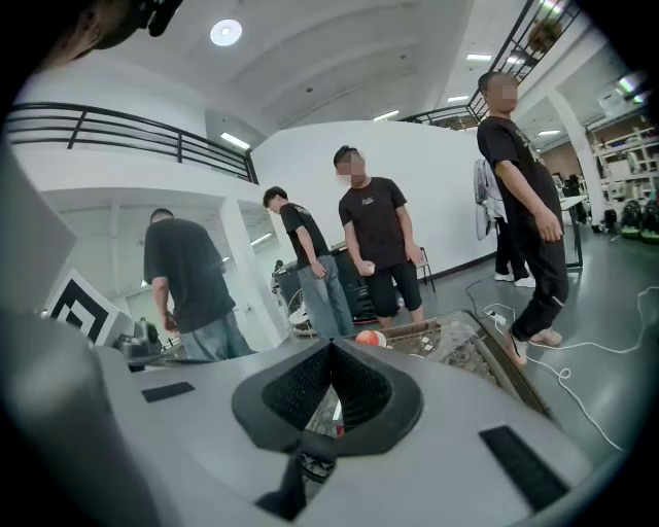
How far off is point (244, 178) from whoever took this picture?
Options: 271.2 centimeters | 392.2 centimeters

271.2 centimeters

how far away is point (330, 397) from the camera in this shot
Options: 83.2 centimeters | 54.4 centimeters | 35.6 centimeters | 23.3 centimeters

35.6 centimeters

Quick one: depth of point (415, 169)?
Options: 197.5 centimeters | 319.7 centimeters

197.5 centimeters

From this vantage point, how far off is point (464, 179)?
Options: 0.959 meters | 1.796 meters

1.796 meters

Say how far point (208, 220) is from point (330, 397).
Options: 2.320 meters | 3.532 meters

3.532 meters

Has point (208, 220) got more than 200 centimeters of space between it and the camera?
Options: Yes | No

Yes

